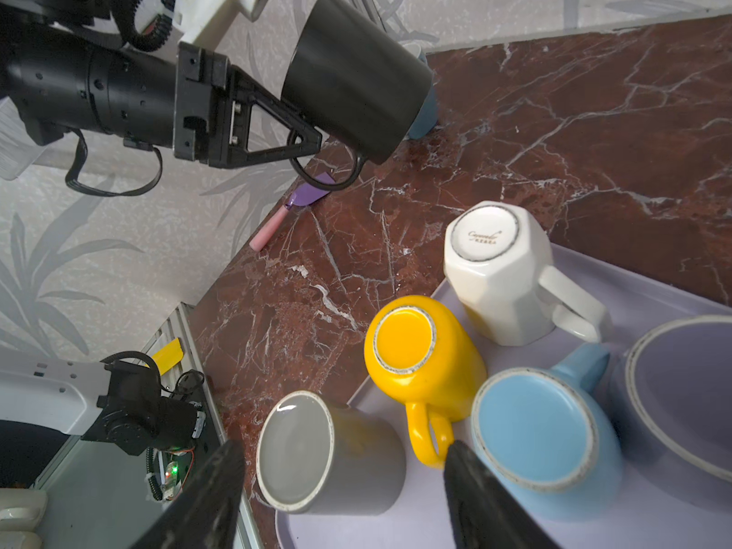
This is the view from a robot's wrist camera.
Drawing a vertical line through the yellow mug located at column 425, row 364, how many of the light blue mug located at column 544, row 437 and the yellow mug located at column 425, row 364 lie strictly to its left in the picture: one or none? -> none
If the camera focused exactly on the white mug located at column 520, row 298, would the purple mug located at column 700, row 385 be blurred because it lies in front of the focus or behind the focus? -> in front of the focus
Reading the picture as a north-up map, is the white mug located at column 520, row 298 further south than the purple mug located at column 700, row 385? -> no
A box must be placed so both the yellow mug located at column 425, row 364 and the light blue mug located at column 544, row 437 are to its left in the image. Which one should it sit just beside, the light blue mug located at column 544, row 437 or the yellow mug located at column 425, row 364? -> the light blue mug
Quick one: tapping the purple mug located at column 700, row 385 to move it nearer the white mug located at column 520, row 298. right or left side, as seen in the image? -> right
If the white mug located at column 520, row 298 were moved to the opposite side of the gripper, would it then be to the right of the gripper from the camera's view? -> no
